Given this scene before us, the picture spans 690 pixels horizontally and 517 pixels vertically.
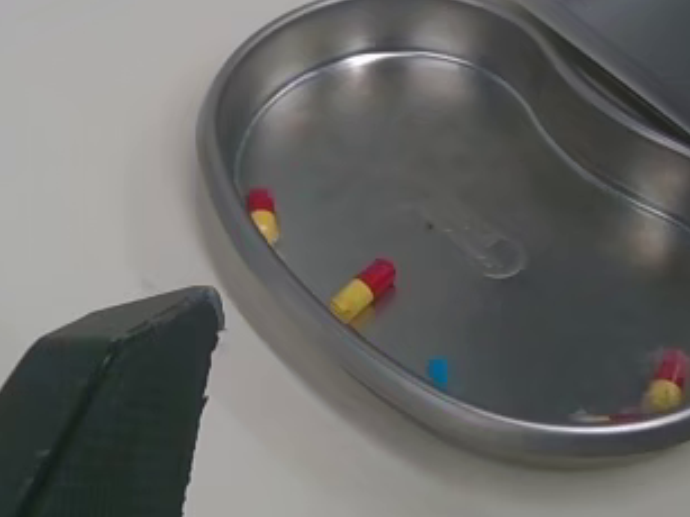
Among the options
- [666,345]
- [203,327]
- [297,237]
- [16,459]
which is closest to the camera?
[16,459]

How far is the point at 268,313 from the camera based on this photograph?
0.222 metres

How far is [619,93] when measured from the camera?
254mm

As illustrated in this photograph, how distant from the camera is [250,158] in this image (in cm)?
25.6

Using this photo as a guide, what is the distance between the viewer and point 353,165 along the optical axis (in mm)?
260

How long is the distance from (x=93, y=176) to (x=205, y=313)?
0.562 feet

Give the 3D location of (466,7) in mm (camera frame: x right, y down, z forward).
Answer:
(39, -81, 282)

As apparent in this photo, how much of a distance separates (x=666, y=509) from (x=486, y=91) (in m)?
0.146

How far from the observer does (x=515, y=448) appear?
0.592 ft

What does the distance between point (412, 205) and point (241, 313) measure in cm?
5.9

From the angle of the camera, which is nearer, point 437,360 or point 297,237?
point 437,360

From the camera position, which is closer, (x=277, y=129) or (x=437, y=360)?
(x=437, y=360)

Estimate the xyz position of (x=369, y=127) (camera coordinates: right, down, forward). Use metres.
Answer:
(0.008, -0.040, 0.271)

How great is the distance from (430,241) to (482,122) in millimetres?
51

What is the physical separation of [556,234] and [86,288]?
12.2 centimetres

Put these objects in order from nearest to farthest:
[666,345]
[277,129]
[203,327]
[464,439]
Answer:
[203,327], [464,439], [666,345], [277,129]

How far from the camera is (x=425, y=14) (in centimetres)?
28.7

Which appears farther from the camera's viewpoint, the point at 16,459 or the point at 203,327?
the point at 203,327

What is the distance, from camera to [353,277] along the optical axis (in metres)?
0.226

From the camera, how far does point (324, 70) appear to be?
28.1 cm

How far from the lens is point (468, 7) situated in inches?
11.10

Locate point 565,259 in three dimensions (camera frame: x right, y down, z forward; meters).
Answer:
(0.059, 0.000, 0.232)

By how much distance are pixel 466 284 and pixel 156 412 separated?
0.154 m
